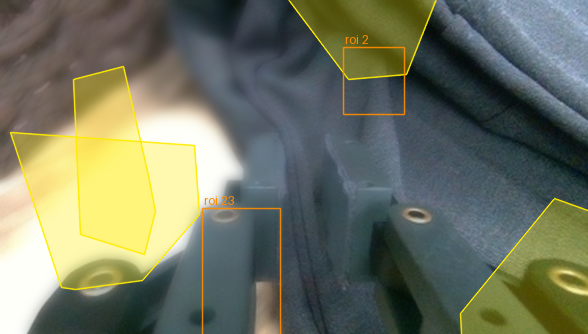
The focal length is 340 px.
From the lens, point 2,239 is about 11 cm away.
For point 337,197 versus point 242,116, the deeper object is point 242,116.
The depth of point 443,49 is 13 cm.
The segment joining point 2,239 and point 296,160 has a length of 10 cm.
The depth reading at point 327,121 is 14 cm.
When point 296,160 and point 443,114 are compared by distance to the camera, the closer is point 296,160.
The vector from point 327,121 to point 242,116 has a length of 3 cm.
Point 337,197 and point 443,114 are 9 cm apart.
